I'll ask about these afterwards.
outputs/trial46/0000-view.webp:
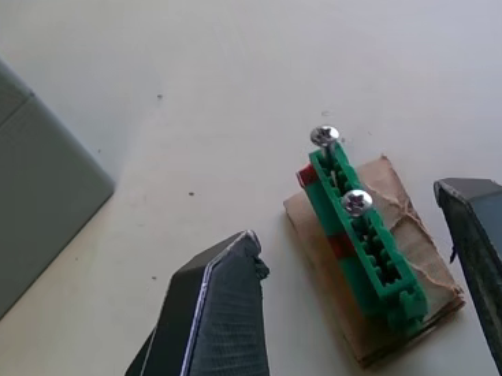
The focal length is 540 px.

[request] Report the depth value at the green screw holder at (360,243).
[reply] 10.2 centimeters
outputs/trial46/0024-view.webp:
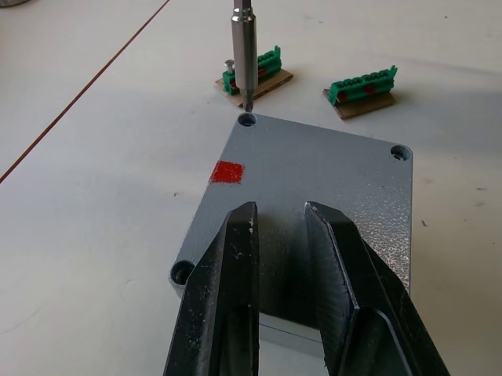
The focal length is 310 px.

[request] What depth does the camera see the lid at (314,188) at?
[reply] 10.9 centimeters
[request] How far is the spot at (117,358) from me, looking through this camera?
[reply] 12.8 centimeters
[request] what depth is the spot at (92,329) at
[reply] 13.4 centimeters
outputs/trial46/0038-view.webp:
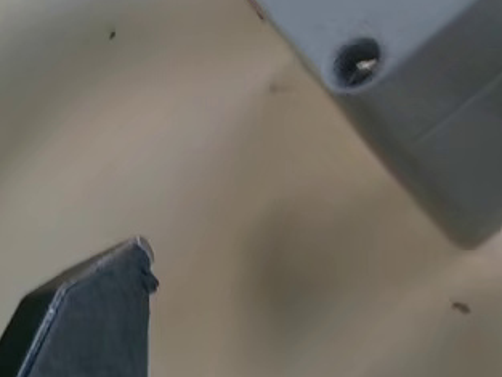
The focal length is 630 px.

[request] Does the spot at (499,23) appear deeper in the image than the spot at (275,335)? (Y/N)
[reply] N
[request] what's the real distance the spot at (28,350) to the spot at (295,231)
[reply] 9.0 centimeters
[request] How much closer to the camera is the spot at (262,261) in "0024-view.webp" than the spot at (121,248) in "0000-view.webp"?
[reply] 5.6 centimeters
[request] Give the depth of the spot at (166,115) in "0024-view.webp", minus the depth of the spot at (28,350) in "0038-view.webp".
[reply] 13.4 centimeters
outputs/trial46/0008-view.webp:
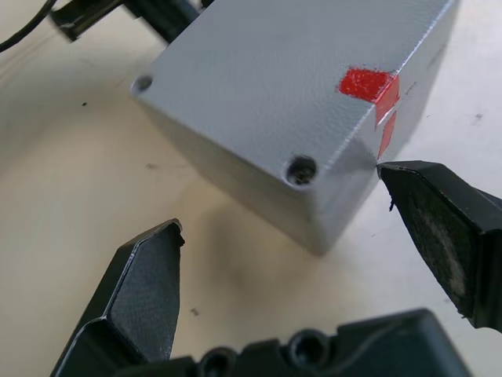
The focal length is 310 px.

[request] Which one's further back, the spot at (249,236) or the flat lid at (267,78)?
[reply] The spot at (249,236)
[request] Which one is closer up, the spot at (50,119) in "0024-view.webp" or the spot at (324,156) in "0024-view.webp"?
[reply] The spot at (324,156) in "0024-view.webp"
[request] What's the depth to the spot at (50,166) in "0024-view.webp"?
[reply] 18.5 centimeters
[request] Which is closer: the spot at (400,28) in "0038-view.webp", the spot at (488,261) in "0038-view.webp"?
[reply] The spot at (400,28) in "0038-view.webp"
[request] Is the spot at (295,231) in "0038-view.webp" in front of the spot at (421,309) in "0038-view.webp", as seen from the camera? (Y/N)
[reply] N
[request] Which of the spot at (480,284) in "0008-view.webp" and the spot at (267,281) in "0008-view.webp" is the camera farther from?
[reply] The spot at (267,281) in "0008-view.webp"
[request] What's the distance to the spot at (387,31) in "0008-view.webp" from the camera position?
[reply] 8.6 centimeters
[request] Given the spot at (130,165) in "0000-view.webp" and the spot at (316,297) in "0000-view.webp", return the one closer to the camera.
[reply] The spot at (316,297) in "0000-view.webp"
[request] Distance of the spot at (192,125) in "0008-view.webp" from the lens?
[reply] 8.8 centimeters
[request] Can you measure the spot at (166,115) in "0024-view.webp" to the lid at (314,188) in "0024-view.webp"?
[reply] 13.8 centimeters
